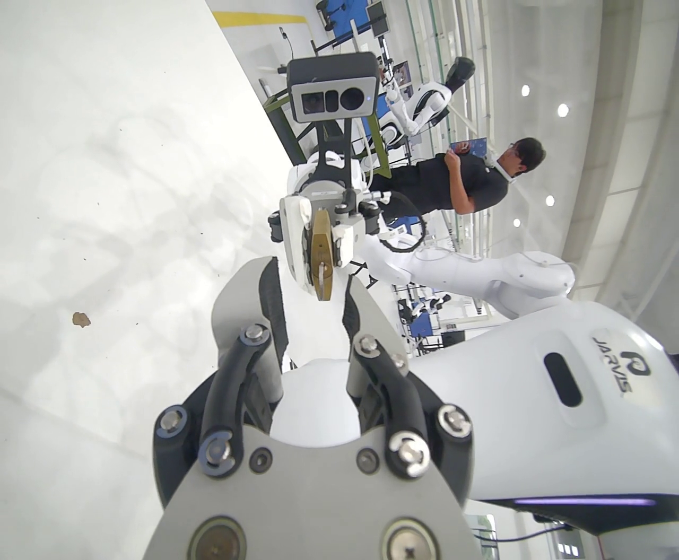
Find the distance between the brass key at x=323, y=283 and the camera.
Close to 14.7 cm.
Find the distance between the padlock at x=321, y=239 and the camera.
Close to 13.7 cm.
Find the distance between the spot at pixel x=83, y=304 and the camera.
Close to 20.4 cm.
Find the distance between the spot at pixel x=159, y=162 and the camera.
Close to 29.9 cm.
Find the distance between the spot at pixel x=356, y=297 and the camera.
Close to 11.4 cm.
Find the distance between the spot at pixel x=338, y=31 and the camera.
Close to 434.8 cm.
